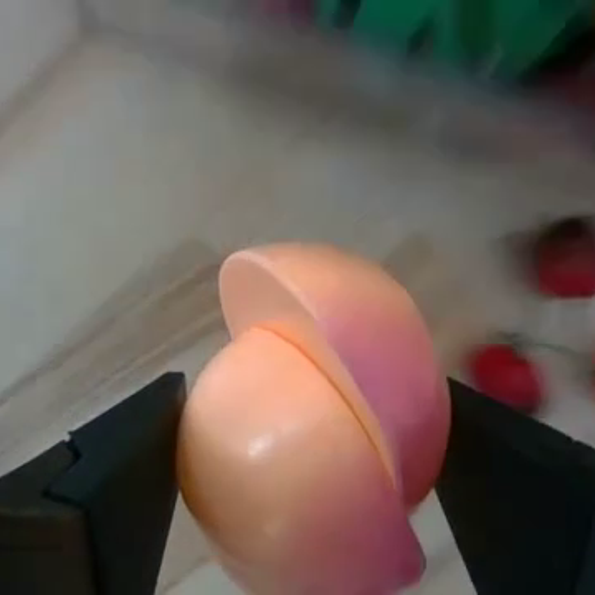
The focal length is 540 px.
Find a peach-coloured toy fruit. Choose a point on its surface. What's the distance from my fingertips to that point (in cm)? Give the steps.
Where the fingertips would meet: at (302, 396), depth ~ 11.0 cm
Peach-coloured toy fruit: at (311, 440), depth ~ 8.1 cm
Forward = object depth - fingertip depth = 8.1 - 11.0 = -2.9 cm
Right of the fingertips ~ -0.1 cm
Down from the fingertips ~ 0.2 cm
Distance = sqrt(forward**2 + right**2 + down**2) = sqrt((-2.9)**2 + (-0.1)**2 + 0.2**2) = 2.9 cm
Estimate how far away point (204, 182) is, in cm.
15.0
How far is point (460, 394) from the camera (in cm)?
9.4
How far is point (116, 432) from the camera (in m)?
0.08
